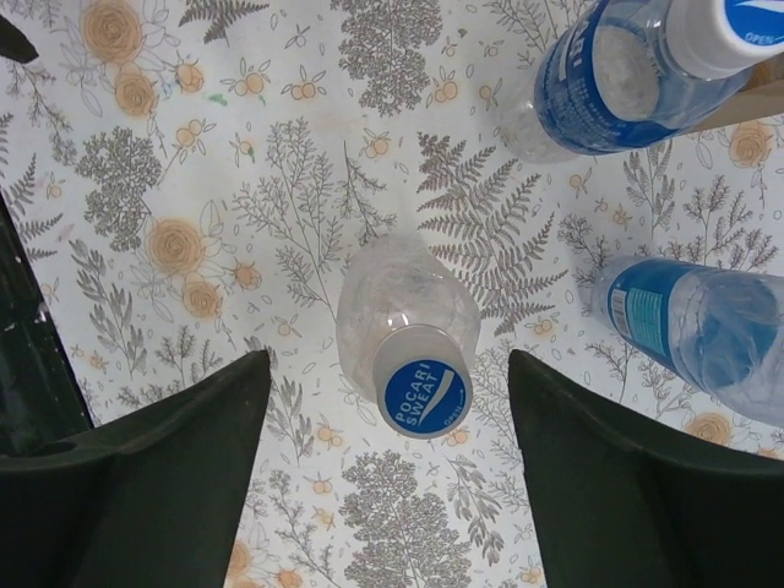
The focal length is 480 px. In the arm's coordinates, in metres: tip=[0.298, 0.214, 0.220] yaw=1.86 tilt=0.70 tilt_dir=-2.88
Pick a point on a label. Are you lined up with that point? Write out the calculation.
Label: pixel (425, 391)
Going straight down, the gripper lands at: (388, 361)
Offset right in the image ≈ 0.010 m
Offset up in the image ≈ -0.005 m
Image right, in the arm's axes = (cos(yaw), sin(yaw)) = (cos(1.86), sin(1.86)) = (-0.285, 0.958)
Image up, in the arm's axes = (-sin(yaw), cos(yaw)) = (-0.958, -0.285)
Move = offset right × image right + offset up × image up = 0.010 × (-0.285, 0.958) + (-0.005) × (-0.958, -0.285) = (0.002, 0.011) m
New position = tip + move = (0.298, 0.214) + (0.002, 0.011) = (0.300, 0.225) m
Distance to move = √(0.002² + 0.011²) = 0.011 m
Lined up (within 0.02 m)? 0.011 < 0.02, so yes
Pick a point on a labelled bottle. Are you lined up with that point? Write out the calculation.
Labelled bottle: pixel (708, 324)
Going straight down, the gripper lands at: (388, 361)
Offset right in the image ≈ 0.150 m
Offset up in the image ≈ -0.005 m, after correcting for the viewing angle (in raw pixels, the point is above the landing spot)
Image right, in the arm's axes = (cos(yaw), sin(yaw)) = (cos(1.86), sin(1.86)) = (-0.285, 0.958)
Image up, in the arm's axes = (-sin(yaw), cos(yaw)) = (-0.958, -0.285)
Move = offset right × image right + offset up × image up = 0.150 × (-0.285, 0.958) + (-0.005) × (-0.958, -0.285) = (-0.038, 0.145) m
New position = tip + move = (0.298, 0.214) + (-0.038, 0.145) = (0.260, 0.359) m
Distance to move = √((-0.038)² + 0.145²) = 0.150 m
Lined up (within 0.02 m)? 0.150 ≥ 0.02, so no
